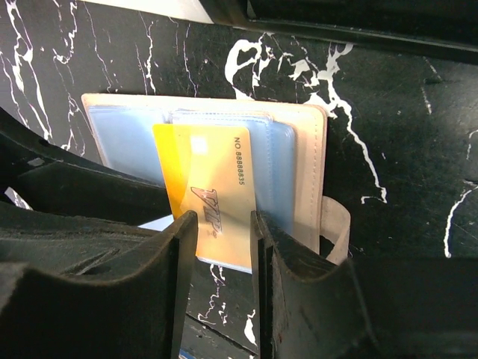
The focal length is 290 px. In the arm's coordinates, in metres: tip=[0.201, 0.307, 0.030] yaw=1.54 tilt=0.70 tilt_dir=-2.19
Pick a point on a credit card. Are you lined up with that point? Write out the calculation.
Credit card: at (206, 160)
Going straight down, the gripper lands at: (230, 209)
Offset right in the picture ≈ -0.014 m
Offset up in the picture ≈ 0.026 m
Picture right, in the arm's axes = (cos(yaw), sin(yaw)) = (cos(1.54), sin(1.54)) = (0.031, 1.000)
Picture up, in the arm's axes = (-sin(yaw), cos(yaw)) = (-1.000, 0.031)
Move = offset right · picture right + offset up · picture up = -0.014 · (0.031, 1.000) + 0.026 · (-1.000, 0.031) = (-0.026, -0.013) m
Goal = tip + move = (0.201, 0.307) + (-0.026, -0.013) = (0.175, 0.294) m
Length of the move = √((-0.026)² + (-0.013)²) = 0.029 m
Lined up (within 0.02 m)? 0.029 ≥ 0.02, so no
